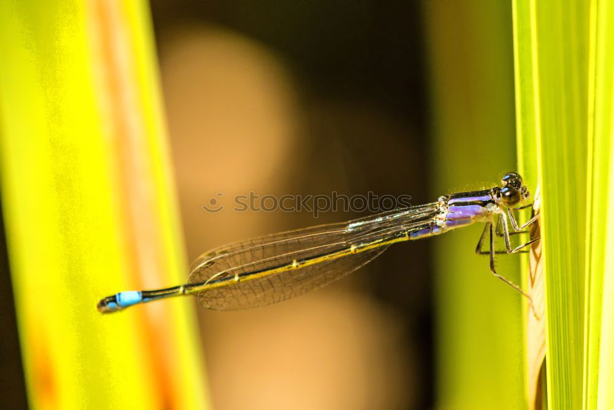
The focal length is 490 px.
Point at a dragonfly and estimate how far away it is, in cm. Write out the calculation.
Position in the image: (339, 249)
Edges: (100, 307), (530, 206)
Size in pixels = sqrt((530 - 100)^2 + (307 - 206)^2) = 442 px
True size: about 3.1 cm
Depth = focal length * true size / size in pixels = 490 * 3.1 / 442 = 3.4 cm
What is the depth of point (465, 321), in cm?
2.7
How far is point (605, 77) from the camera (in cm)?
1.5
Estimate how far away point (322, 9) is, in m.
0.038
